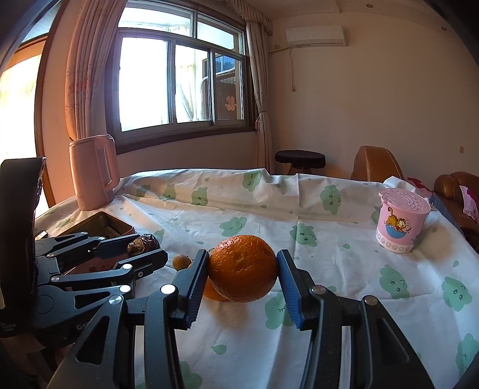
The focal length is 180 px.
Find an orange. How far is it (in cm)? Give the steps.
Pixel: (243, 264)
Edge pixels: (208, 268), (277, 268)
Size in the image = 277 - 208 = 69 px
Actual size ~ 4.2 cm
Depth = focal length * actual size / size in the image = 180 * 4.2 / 69 = 11.0 cm
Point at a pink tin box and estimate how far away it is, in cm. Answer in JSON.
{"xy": [395, 212], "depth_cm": 20.6}
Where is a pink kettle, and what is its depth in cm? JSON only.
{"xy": [93, 161], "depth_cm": 38.9}
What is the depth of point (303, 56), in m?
1.742
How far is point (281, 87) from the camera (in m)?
2.119
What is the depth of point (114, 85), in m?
0.837
